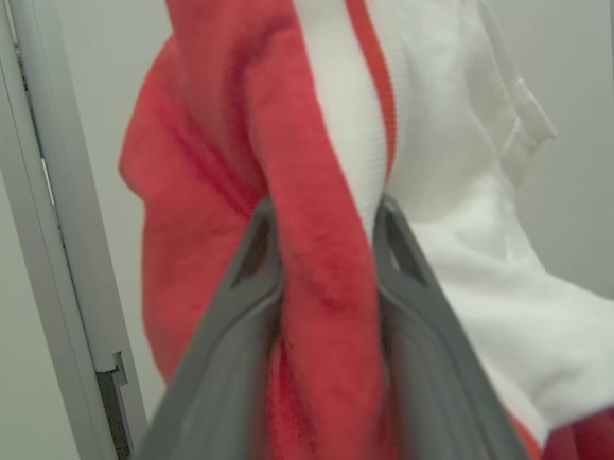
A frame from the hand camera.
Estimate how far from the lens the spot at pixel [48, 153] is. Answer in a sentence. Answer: The spot at pixel [48, 153] appears at a camera distance of 452 mm.
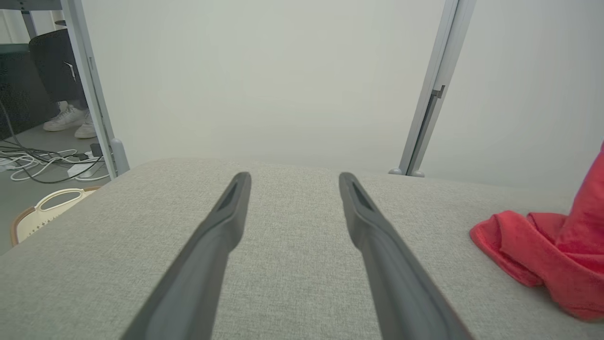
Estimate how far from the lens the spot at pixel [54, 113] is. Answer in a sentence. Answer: The spot at pixel [54, 113] appears at a camera distance of 1431 mm.
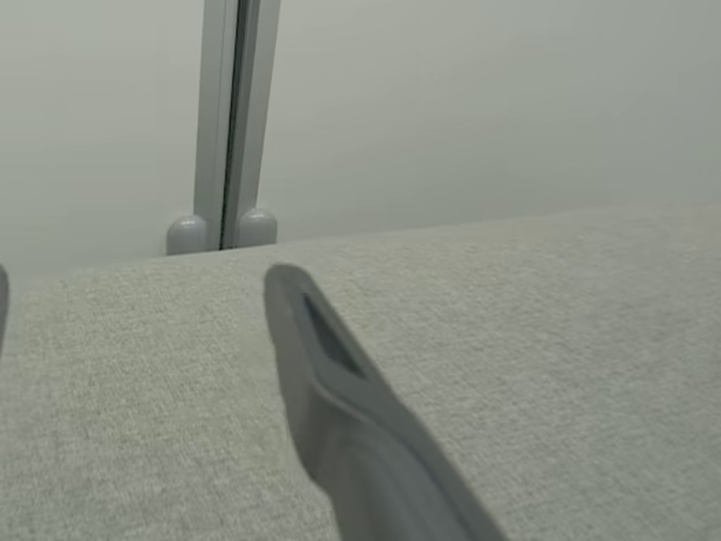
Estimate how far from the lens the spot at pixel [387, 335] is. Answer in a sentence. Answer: The spot at pixel [387, 335] appears at a camera distance of 269 mm.
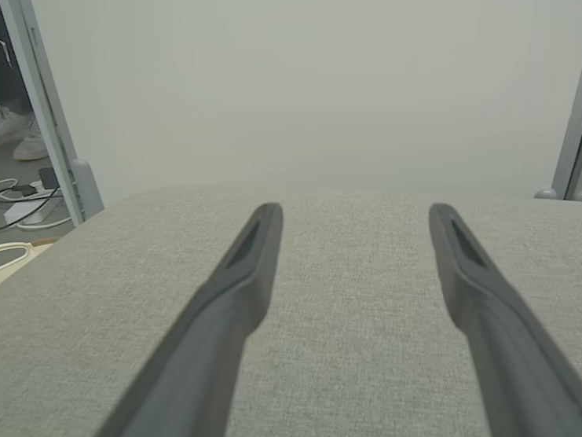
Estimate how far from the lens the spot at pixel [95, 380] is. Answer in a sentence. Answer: The spot at pixel [95, 380] appears at a camera distance of 251 mm.
